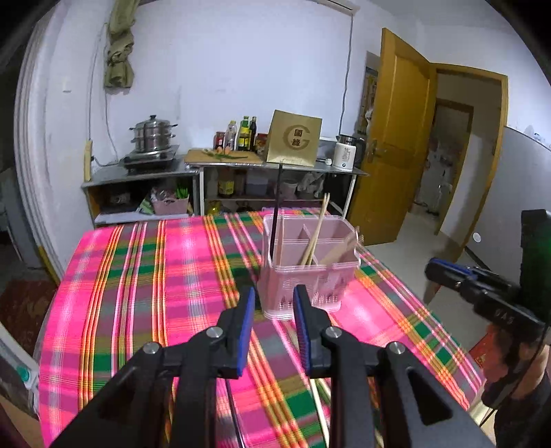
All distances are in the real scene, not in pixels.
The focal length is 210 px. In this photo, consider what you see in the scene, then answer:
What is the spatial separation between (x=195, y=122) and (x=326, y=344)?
1574mm

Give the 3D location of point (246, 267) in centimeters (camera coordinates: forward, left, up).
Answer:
(43.8, 5.4, -6.4)

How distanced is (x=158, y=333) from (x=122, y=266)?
0.197 meters

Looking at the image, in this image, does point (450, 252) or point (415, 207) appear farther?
point (415, 207)

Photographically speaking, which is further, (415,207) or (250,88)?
(415,207)

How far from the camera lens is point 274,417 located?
194 mm

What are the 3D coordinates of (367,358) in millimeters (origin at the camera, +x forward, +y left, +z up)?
(63, -35, -45)

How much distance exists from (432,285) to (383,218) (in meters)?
0.797

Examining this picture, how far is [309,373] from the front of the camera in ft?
0.210

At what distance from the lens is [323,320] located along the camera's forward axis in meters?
0.086

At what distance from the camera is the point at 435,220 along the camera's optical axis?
296.1 centimetres

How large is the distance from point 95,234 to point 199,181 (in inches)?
28.21

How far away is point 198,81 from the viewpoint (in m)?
1.116

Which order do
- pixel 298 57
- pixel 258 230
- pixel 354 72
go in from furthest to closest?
pixel 354 72 > pixel 298 57 > pixel 258 230

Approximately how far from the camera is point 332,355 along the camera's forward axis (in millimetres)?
66

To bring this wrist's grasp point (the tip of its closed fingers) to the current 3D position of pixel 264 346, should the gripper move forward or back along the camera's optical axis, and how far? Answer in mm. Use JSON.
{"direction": "forward", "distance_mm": 158}

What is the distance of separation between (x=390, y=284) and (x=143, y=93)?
1.725m

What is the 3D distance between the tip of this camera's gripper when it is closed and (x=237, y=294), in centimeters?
25.7

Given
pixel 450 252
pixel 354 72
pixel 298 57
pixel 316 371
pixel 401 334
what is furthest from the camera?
pixel 450 252

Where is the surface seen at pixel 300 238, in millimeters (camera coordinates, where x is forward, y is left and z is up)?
(364, -48, -3)

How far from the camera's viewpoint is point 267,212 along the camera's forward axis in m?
0.668

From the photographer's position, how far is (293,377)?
248 mm

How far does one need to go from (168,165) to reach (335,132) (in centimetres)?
133.8

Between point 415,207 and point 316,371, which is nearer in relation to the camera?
point 316,371

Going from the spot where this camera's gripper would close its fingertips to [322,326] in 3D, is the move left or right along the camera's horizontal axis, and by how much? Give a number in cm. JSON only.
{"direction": "right", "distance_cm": 2.1}

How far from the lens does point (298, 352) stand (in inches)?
11.09

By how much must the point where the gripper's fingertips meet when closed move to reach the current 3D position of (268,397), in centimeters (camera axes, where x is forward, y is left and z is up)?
(8.7, 0.5, -17.5)
